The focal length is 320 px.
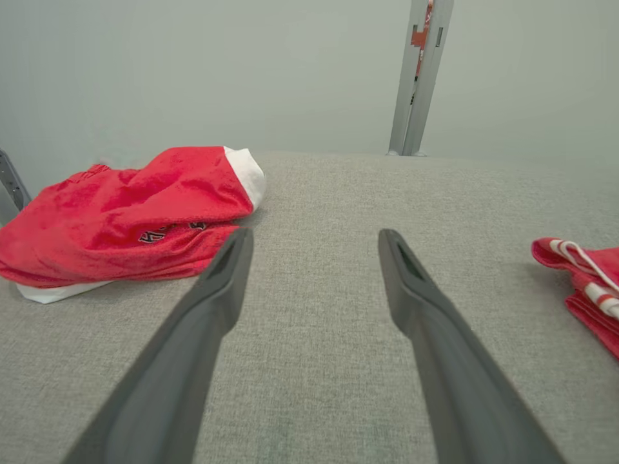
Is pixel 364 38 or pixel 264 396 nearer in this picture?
pixel 264 396

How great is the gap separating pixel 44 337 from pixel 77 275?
1.79 inches

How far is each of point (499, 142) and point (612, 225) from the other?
505 mm

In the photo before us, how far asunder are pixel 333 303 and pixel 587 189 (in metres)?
0.345

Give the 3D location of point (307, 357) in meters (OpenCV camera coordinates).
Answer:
(-0.001, 0.075, 0.190)

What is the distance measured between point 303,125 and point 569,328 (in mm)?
626

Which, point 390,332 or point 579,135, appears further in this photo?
point 579,135

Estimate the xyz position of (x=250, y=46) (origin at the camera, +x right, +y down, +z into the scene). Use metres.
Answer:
(-0.119, -0.377, 0.619)

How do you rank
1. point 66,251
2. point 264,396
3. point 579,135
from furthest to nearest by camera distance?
point 579,135 > point 66,251 > point 264,396

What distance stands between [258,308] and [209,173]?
127mm

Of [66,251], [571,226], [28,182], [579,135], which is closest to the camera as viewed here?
[66,251]

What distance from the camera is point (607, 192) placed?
1.142 ft

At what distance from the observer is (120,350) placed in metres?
0.193

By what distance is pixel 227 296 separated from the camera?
0.082 meters

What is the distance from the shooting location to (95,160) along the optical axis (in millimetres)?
764

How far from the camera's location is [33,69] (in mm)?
636

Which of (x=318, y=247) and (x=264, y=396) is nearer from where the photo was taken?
(x=264, y=396)

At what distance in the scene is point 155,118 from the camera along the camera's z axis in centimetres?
70.4

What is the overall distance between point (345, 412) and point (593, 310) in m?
0.176

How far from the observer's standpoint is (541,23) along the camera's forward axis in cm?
57.9

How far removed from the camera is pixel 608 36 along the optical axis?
584mm

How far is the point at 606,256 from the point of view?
218mm

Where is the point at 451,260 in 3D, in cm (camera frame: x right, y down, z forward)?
(11.2, 2.3, 25.1)
